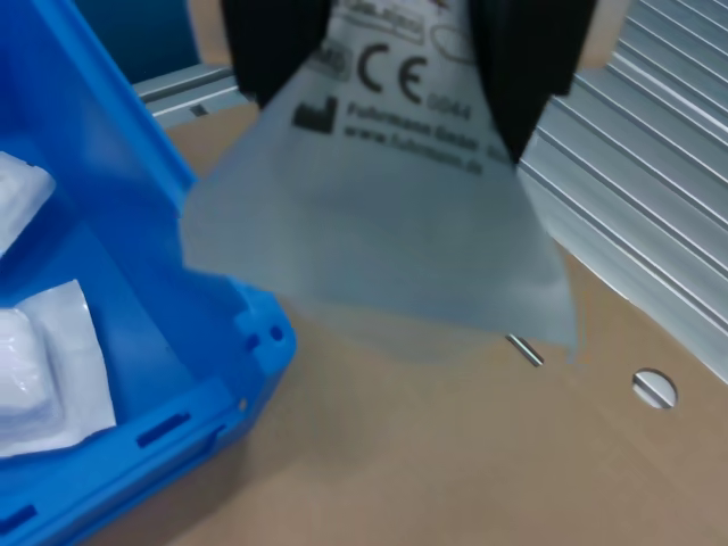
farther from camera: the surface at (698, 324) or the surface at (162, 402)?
surface at (698, 324)

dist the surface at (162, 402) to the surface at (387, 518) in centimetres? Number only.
11.4

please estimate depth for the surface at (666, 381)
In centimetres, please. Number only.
38.7

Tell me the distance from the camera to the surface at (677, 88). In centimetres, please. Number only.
58.2

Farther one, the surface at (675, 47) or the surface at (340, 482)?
surface at (675, 47)

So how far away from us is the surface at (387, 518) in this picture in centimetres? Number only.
31.5

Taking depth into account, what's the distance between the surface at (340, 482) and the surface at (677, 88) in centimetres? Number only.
44.7

